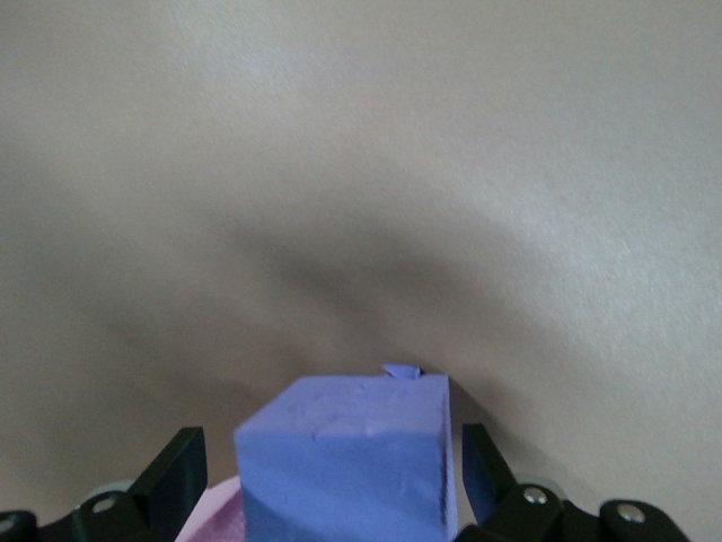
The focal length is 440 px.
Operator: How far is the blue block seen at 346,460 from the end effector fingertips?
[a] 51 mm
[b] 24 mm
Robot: a
